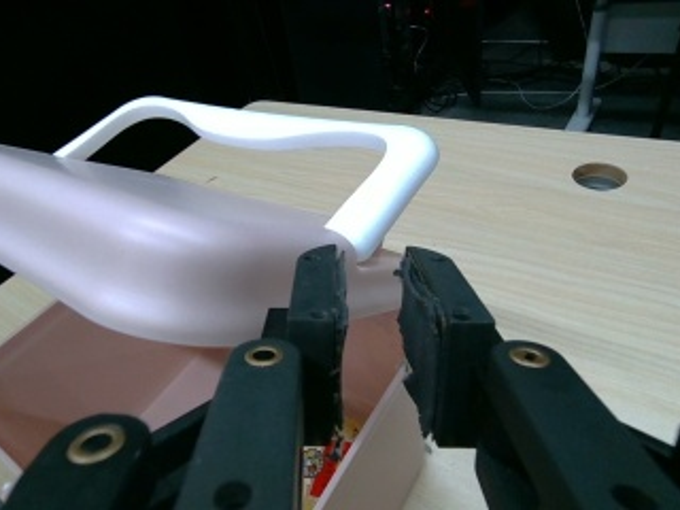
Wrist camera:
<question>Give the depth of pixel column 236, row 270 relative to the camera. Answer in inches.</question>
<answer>4.4</answer>
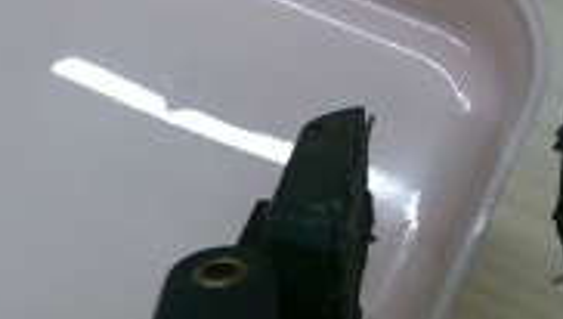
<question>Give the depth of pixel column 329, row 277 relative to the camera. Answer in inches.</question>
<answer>3.0</answer>
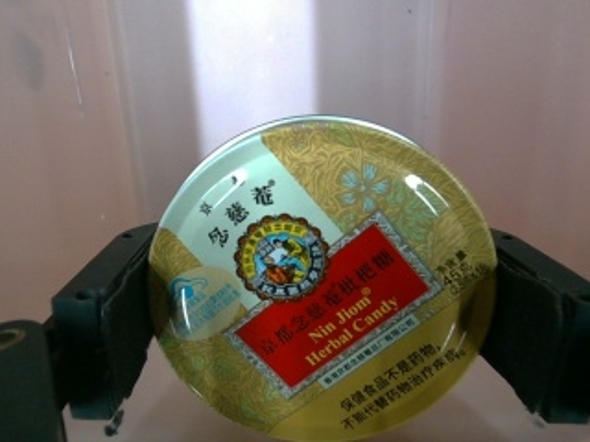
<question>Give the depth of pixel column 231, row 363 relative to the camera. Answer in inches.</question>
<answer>2.9</answer>
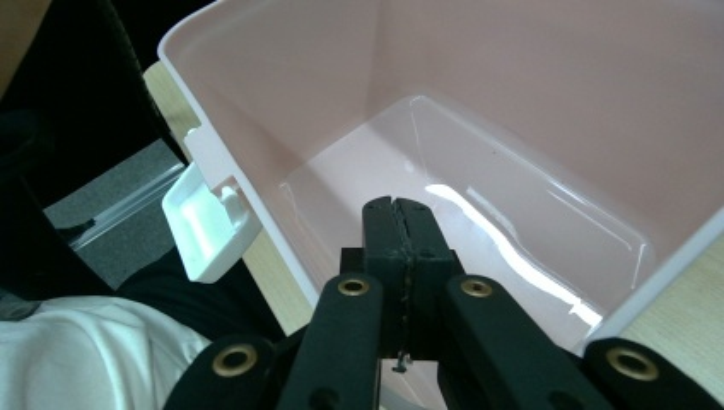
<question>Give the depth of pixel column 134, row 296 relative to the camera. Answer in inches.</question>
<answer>13.4</answer>
